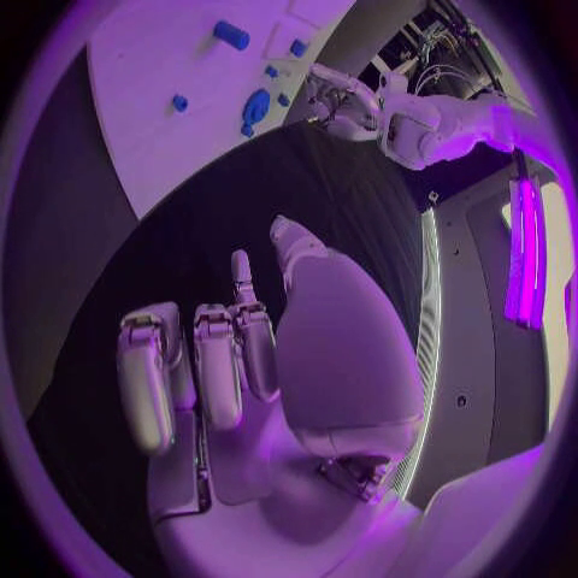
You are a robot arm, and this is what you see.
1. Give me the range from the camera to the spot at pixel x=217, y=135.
21.2 centimeters
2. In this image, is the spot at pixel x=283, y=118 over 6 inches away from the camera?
yep
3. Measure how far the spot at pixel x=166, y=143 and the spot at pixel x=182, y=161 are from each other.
5.1 centimeters
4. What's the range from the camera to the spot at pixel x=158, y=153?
13.9 centimeters
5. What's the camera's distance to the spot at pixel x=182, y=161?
19.0 centimeters
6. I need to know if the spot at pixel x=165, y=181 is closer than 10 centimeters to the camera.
nope
